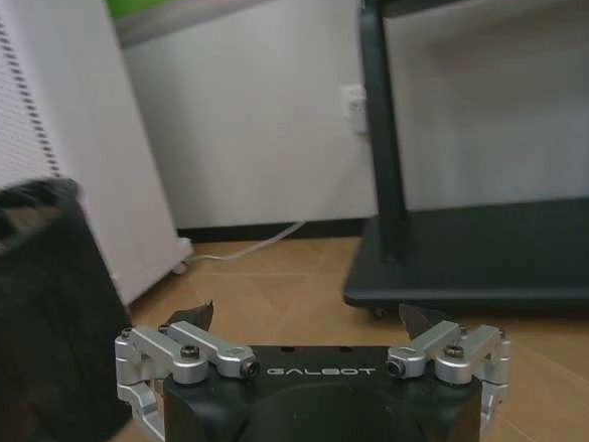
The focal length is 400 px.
Camera distance of the surface at column 284, row 122?
a: 165.5cm
b: 114.0cm
b
Could you work out the distance between the surface at column 197, row 173 and the surface at column 179, row 217?
a: 19.5cm
b: 35.0cm
c: 10.8cm
a
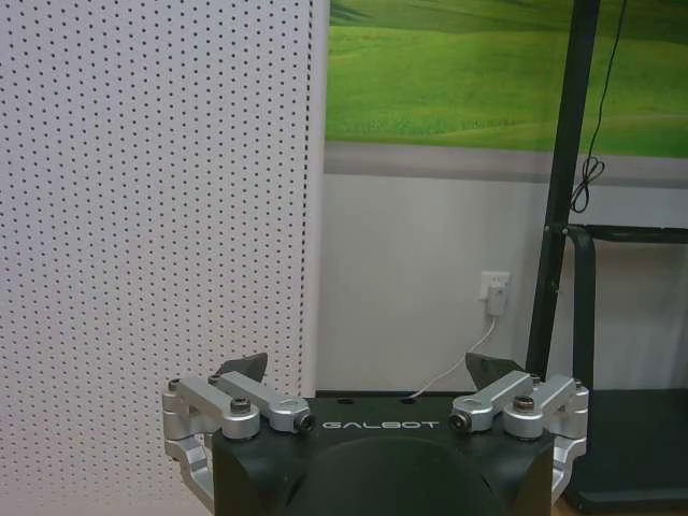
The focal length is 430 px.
Camera distance of the surface at column 544, row 218?
a: 118.0cm
b: 55.8cm
a
Could you work out the distance between the surface at column 109, row 195 and the surface at column 509, row 94?
a: 190.5cm
b: 98.8cm
b
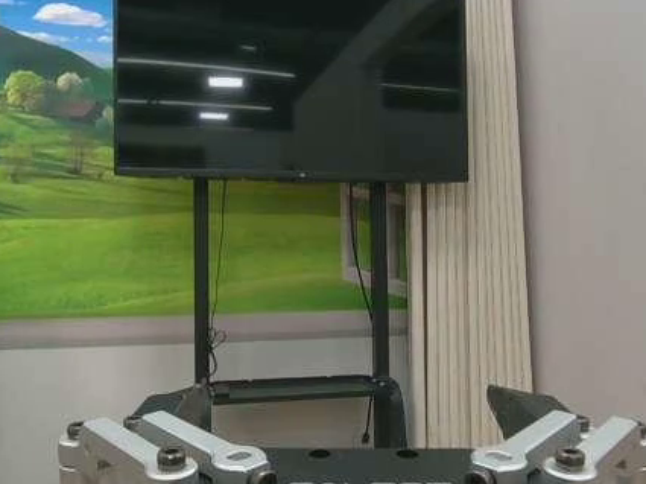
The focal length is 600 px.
Camera distance of the surface at column 403, row 192?
a: 101.7cm
b: 186.3cm
b
Could you work out the distance between the surface at column 450, row 292 and the surface at column 17, row 54?
a: 94.9cm
b: 63.6cm
c: 141.8cm
c
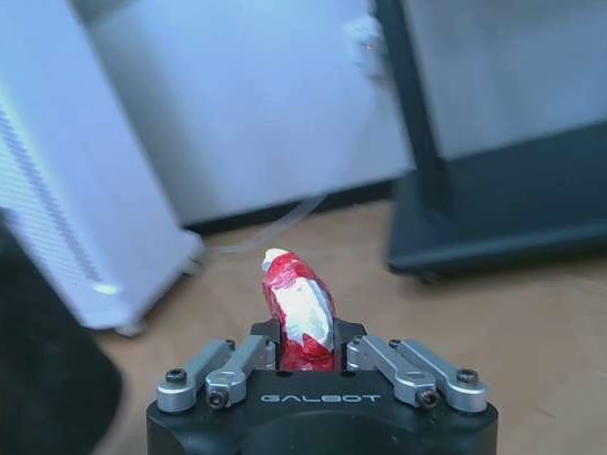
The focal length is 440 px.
Camera distance of the surface at column 467, row 147?
a: 59.8cm
b: 173.5cm
c: 101.8cm
d: 35.1cm
c
Could you work out the distance between the surface at column 117, row 282 and the surface at column 330, row 249?
a: 100.6cm
b: 46.4cm
b
